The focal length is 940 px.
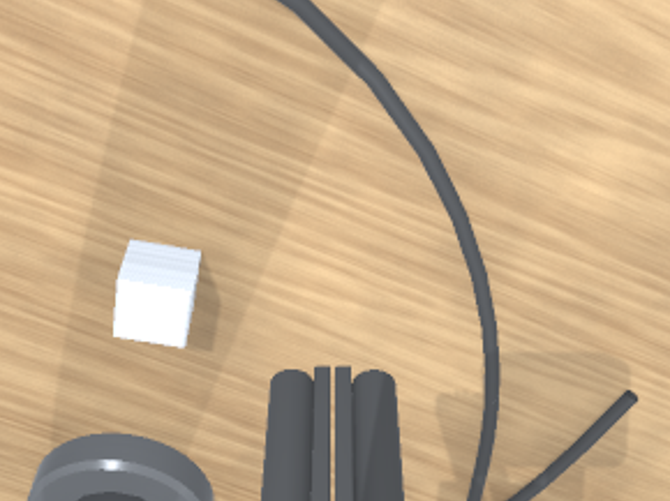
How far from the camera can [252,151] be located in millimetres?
351

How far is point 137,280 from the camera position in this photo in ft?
1.157

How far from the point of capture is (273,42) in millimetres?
327

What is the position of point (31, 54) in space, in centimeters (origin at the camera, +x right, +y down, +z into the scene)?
(-10.7, -6.9, 33.0)

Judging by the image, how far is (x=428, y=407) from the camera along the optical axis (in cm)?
42.6

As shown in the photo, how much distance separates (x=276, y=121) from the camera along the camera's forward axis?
13.55 inches

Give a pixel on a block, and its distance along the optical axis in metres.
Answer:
(155, 294), 0.354 metres

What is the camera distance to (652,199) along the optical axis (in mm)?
363

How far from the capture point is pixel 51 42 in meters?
0.327

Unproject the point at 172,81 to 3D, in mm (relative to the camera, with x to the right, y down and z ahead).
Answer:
(-58, -60, 336)

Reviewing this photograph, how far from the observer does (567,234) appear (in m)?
0.372
